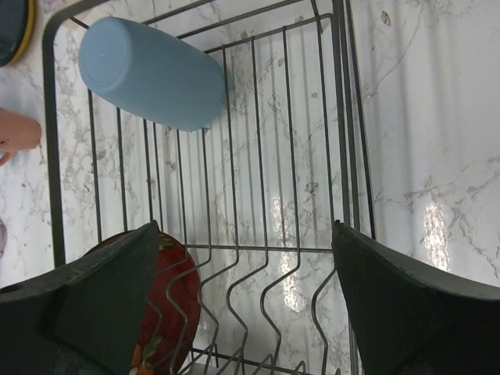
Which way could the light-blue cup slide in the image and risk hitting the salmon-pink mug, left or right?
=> left
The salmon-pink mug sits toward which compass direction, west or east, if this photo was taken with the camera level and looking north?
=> west
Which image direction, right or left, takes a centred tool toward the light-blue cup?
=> left
